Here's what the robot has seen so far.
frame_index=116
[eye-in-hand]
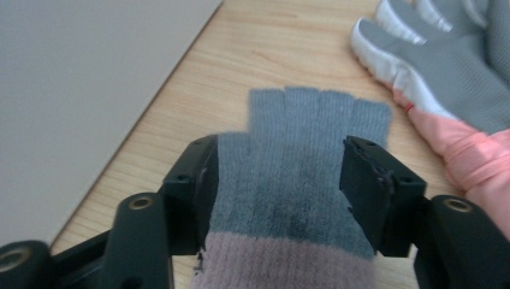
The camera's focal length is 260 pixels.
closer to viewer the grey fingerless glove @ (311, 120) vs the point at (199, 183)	The point at (199, 183)
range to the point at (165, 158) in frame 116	17.2 centimetres
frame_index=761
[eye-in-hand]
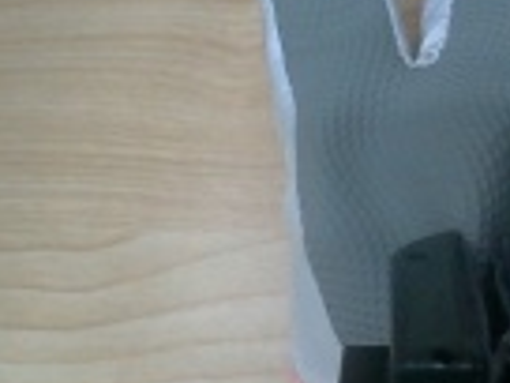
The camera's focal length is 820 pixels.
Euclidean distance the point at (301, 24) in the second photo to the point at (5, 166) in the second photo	10.3 centimetres
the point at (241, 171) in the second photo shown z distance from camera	18.0 centimetres
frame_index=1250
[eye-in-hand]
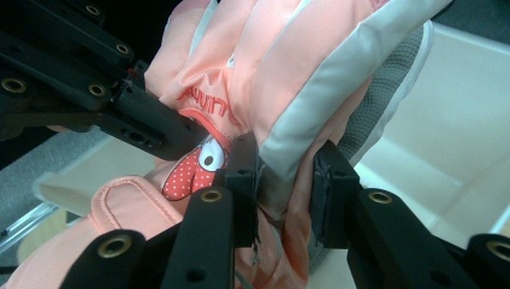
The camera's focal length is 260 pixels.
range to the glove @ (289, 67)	7.5 centimetres
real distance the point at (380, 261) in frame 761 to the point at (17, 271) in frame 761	11.0 centimetres
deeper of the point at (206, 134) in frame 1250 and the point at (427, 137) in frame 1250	The point at (427, 137) in frame 1250
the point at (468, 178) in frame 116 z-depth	12.8 centimetres
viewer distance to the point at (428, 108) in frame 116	14.6 centimetres
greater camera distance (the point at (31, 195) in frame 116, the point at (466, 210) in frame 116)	The point at (31, 195) in frame 116
